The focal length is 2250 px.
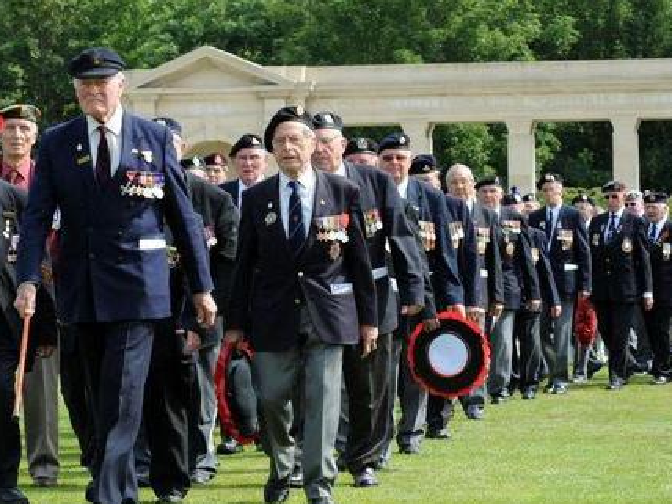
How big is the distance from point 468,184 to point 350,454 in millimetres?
5393

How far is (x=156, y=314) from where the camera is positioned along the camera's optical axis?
1101 centimetres

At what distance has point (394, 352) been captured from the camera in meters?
14.3

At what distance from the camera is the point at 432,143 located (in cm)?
7495

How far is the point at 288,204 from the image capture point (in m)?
12.1

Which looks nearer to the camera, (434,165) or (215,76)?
(434,165)

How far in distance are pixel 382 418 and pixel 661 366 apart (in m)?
12.2

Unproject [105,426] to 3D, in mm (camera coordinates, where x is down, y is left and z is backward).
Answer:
(844, 1114, -10915)

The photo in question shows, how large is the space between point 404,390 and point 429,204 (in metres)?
1.34

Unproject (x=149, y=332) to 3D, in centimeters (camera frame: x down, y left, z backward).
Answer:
(40, 92, -1113)

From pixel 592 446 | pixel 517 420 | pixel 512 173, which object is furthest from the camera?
pixel 512 173

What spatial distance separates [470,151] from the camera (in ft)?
258

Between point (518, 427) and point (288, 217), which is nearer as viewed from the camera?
point (288, 217)

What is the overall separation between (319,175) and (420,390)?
371 centimetres

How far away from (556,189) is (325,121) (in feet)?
38.8

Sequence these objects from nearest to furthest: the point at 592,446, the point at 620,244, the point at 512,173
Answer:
the point at 592,446, the point at 620,244, the point at 512,173

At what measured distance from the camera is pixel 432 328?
15.0 m

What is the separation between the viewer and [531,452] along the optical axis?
1533 centimetres

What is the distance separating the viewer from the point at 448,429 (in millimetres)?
17595

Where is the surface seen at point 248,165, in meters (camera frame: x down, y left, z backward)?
(-0.60, 0.61, -15.70)

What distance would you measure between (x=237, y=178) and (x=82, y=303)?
546 cm

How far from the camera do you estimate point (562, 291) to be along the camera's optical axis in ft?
78.7
